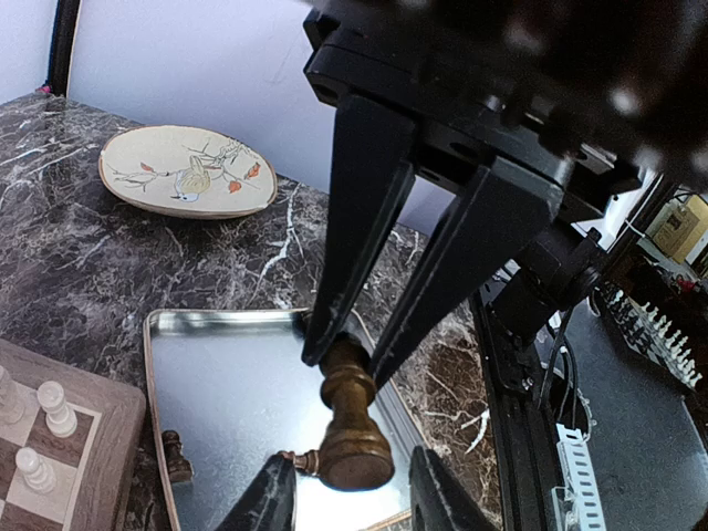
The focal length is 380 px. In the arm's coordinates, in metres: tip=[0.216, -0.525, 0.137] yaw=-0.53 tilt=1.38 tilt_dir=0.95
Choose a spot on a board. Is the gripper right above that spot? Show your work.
Board: pixel (92, 461)
Where the gripper would land: (353, 468)
Gap right in the picture ~ -0.092 m
Gap up in the picture ~ 0.013 m
Picture right, in the arm's axes = (cos(yaw), sin(yaw)) = (cos(-0.53), sin(-0.53)) = (0.863, -0.506)
Picture up, in the arm's axes = (-sin(yaw), cos(yaw)) = (0.506, 0.863)
Move = gap right * picture right + gap up * picture up = -0.092 * (0.863, -0.506) + 0.013 * (0.506, 0.863) = (-0.073, 0.058) m
New position = tip + move = (0.216, -0.525) + (-0.073, 0.058) = (0.143, -0.467) m
Length of the move = sqrt((-0.073)**2 + 0.058**2) = 0.093 m
Lined up (within 0.02 m)? 0.093 >= 0.02, so no
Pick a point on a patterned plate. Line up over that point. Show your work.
Patterned plate: pixel (170, 170)
Where the gripper would land: (353, 468)
Gap right in the picture ~ -0.162 m
Gap up in the picture ~ 0.318 m
Picture right, in the arm's axes = (cos(yaw), sin(yaw)) = (cos(-0.53), sin(-0.53)) = (0.863, -0.506)
Picture up, in the arm's axes = (-sin(yaw), cos(yaw)) = (0.506, 0.863)
Move = gap right * picture right + gap up * picture up = -0.162 * (0.863, -0.506) + 0.318 * (0.506, 0.863) = (0.021, 0.356) m
New position = tip + move = (0.216, -0.525) + (0.021, 0.356) = (0.237, -0.169) m
Length of the move = sqrt(0.021**2 + 0.356**2) = 0.357 m
Lined up already (within 0.02 m)? 0.357 >= 0.02, so no
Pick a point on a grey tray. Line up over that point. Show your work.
Grey tray: pixel (232, 386)
Where the gripper would land: (353, 468)
Gap right in the picture ~ -0.032 m
Gap up in the picture ~ 0.098 m
Picture right, in the arm's axes = (cos(yaw), sin(yaw)) = (cos(-0.53), sin(-0.53)) = (0.863, -0.506)
Picture up, in the arm's axes = (-sin(yaw), cos(yaw)) = (0.506, 0.863)
Move = gap right * picture right + gap up * picture up = -0.032 * (0.863, -0.506) + 0.098 * (0.506, 0.863) = (0.022, 0.101) m
New position = tip + move = (0.216, -0.525) + (0.022, 0.101) = (0.238, -0.424) m
Length of the move = sqrt(0.022**2 + 0.101**2) = 0.103 m
Lined up already (within 0.02 m)? 0.103 >= 0.02, so no
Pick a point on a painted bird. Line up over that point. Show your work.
Painted bird: pixel (193, 181)
Where the gripper would land: (353, 468)
Gap right in the picture ~ -0.132 m
Gap up in the picture ~ 0.310 m
Picture right, in the arm's axes = (cos(yaw), sin(yaw)) = (cos(-0.53), sin(-0.53)) = (0.863, -0.506)
Picture up, in the arm's axes = (-sin(yaw), cos(yaw)) = (0.506, 0.863)
Move = gap right * picture right + gap up * picture up = -0.132 * (0.863, -0.506) + 0.310 * (0.506, 0.863) = (0.043, 0.334) m
New position = tip + move = (0.216, -0.525) + (0.043, 0.334) = (0.259, -0.191) m
Length of the move = sqrt(0.043**2 + 0.334**2) = 0.337 m
Lined up already (within 0.02 m)? 0.337 >= 0.02, so no
